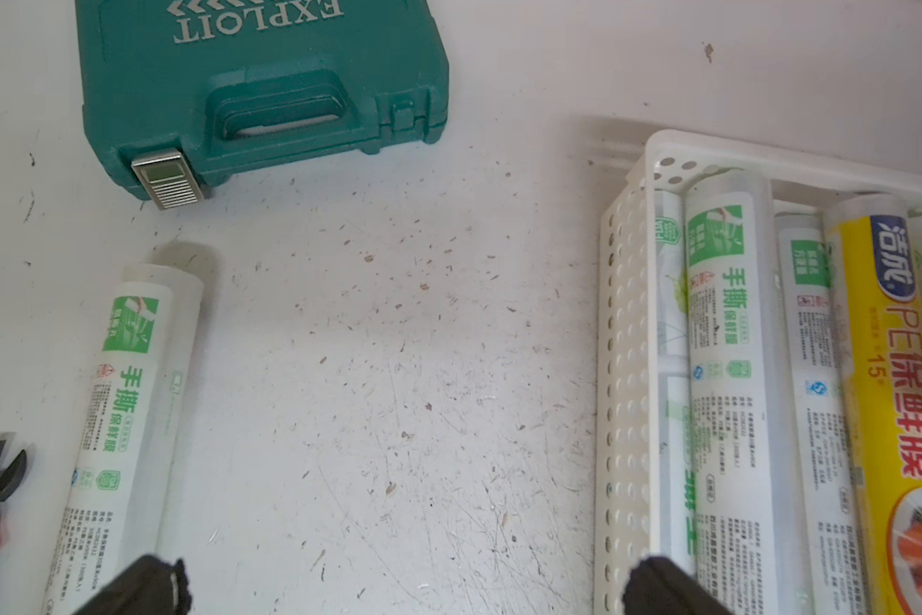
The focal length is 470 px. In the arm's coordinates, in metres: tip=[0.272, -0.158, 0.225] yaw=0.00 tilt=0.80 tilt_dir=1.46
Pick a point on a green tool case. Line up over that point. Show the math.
Green tool case: at (262, 51)
Where the gripper would land: (367, 512)
Gap right in the picture ≈ -0.080 m
Gap up in the picture ≈ 0.276 m
Picture right, in the arm's axes = (cos(yaw), sin(yaw)) = (cos(0.00), sin(0.00)) = (1.000, 0.000)
Picture up, in the arm's axes = (-sin(yaw), cos(yaw)) = (0.000, 1.000)
Move = gap right × picture right + gap up × picture up = -0.080 × (1.000, 0.000) + 0.276 × (0.000, 1.000) = (-0.080, 0.276) m
New position = tip + move = (0.272, -0.158) + (-0.080, 0.276) = (0.192, 0.118) m
Length of the move = √((-0.080)² + 0.276²) = 0.287 m
Lined up before moving (within 0.02 m)? 0.287 ≥ 0.02, so no
